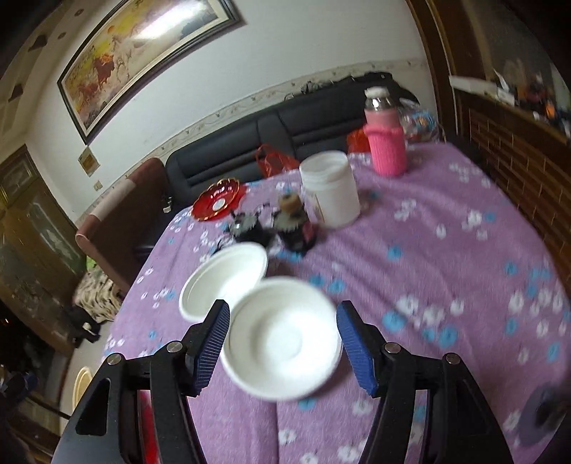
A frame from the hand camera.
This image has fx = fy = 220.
(1) From the camera, how far is the ungripped white foam bowl seen at (x=281, y=337)?
Solution: Approximately 251 millimetres.
(2) The spot at (x=117, y=196) is less than 3000 millimetres from camera, true? Return a boolean.
Solution: True
(3) Range to the spot at (x=182, y=101)?
Solution: Approximately 1289 millimetres.
(4) Let me check the distance from the spot at (x=117, y=196) to the ungripped white foam bowl seen at (x=281, y=337).
Solution: Approximately 1534 millimetres.
(5) Looking at this photo, is the spot at (x=171, y=348) or the spot at (x=97, y=221) farther from where the picture was taken?
Solution: The spot at (x=97, y=221).
